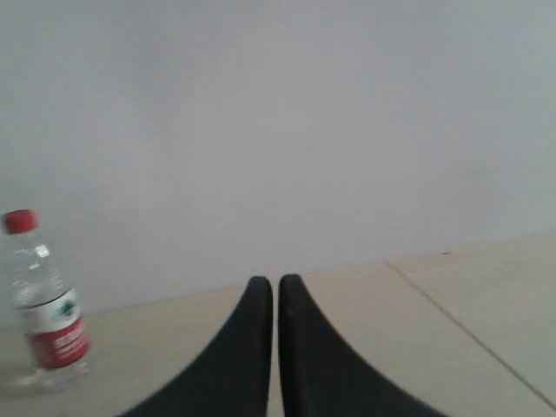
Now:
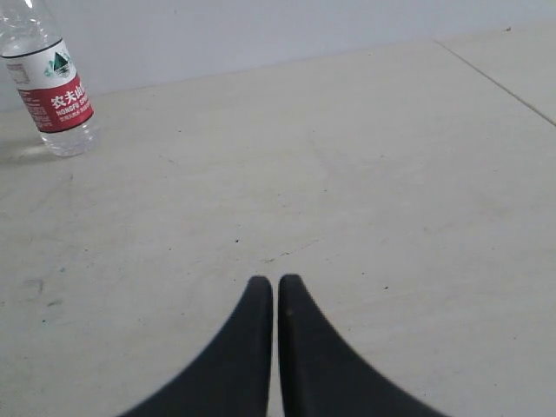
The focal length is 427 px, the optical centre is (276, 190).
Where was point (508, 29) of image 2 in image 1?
[447, 253]
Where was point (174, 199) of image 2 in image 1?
out of view
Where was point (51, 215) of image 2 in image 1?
out of view
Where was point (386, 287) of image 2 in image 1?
out of view
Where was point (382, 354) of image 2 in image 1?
out of view
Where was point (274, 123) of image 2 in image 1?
hidden
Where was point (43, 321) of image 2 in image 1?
out of view
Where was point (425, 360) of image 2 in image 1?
out of view
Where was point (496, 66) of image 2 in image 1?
[441, 291]
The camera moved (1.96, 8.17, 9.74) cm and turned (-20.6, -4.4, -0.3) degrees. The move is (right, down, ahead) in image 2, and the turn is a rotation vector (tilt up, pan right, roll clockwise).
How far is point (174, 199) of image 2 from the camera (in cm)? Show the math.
In image 1: out of view, so can't triangulate
Depth ≈ 42.5 cm
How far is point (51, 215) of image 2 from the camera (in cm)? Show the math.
In image 1: out of view, so can't triangulate
Depth ≈ 42.5 cm
